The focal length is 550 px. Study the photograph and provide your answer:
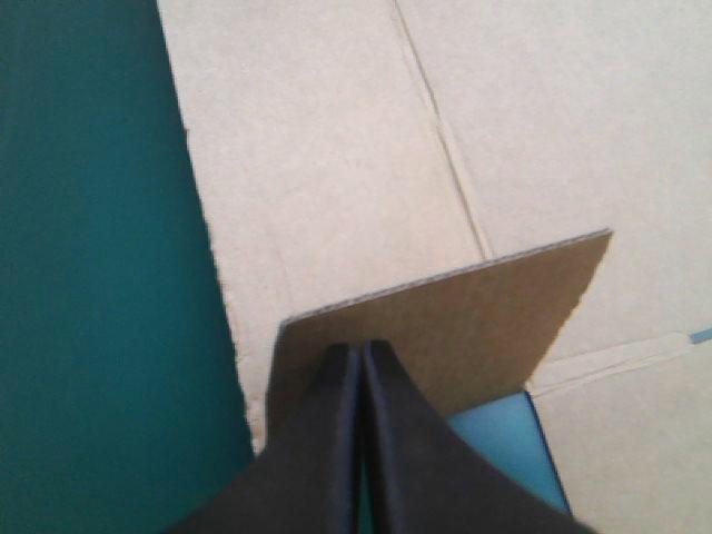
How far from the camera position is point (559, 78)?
230 millimetres

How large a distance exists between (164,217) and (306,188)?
0.205 ft

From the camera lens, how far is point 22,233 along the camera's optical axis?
24.1 centimetres

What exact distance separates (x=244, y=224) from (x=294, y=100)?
0.059 meters

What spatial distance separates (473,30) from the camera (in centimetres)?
23.9

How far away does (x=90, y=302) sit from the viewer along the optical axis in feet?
0.753

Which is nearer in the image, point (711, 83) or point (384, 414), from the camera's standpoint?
point (384, 414)

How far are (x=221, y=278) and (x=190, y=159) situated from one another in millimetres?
59

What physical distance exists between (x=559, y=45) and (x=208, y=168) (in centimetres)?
15.7

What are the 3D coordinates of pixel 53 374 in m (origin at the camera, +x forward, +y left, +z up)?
(0.223, 0.120, -0.054)

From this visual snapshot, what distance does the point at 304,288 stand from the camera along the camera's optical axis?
0.719ft

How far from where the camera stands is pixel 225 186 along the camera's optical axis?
23.4 cm

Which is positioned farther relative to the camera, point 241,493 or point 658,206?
point 658,206

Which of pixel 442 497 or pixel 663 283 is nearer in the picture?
pixel 442 497

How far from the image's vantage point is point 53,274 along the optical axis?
235 millimetres

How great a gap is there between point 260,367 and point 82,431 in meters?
0.074

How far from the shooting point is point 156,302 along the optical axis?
22.7 cm

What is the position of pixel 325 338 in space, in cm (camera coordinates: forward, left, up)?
(11.1, 0.5, -2.0)

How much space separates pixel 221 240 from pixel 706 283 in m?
0.186

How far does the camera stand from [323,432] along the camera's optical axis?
8.1 centimetres

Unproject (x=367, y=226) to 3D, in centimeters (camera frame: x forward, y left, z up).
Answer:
(22.3, -0.6, 0.5)
